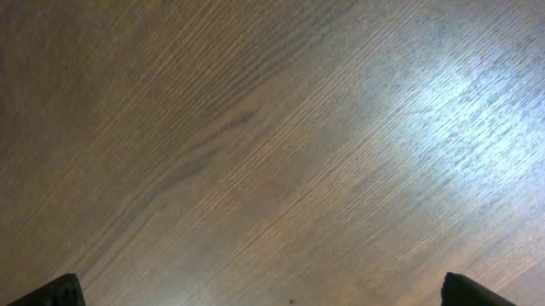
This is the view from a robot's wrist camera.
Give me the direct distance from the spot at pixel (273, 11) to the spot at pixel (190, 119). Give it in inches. Around 3.5 inches.
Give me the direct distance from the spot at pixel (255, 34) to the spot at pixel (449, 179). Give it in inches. Around 7.5 inches.
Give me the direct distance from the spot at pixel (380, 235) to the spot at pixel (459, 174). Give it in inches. Around 3.1 inches.
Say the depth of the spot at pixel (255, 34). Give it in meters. Around 0.235 meters.
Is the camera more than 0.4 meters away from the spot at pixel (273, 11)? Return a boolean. False
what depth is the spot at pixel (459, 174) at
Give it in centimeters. Around 29.0 centimeters.
